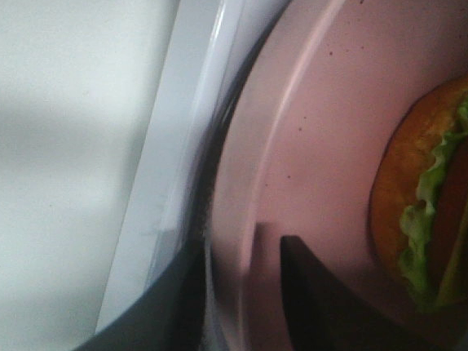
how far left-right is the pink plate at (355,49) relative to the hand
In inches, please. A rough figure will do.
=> Right by 2 in.
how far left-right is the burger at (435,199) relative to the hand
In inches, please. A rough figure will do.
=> Right by 3 in.
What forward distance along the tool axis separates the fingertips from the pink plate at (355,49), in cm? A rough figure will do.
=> 6 cm.
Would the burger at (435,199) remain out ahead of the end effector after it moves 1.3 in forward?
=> Yes.
